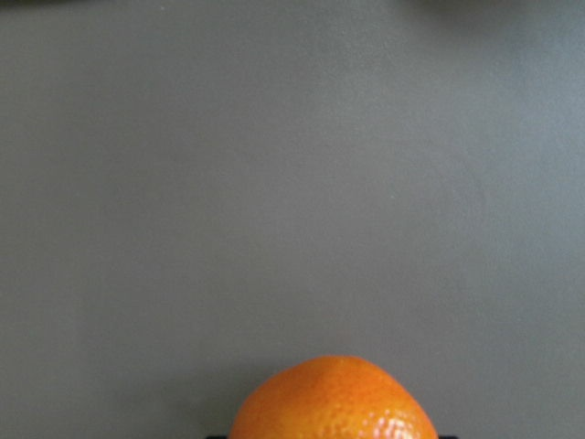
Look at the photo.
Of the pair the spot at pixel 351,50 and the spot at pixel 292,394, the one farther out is the spot at pixel 351,50.
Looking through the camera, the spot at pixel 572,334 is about 177 mm away.
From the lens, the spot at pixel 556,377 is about 175 mm away.
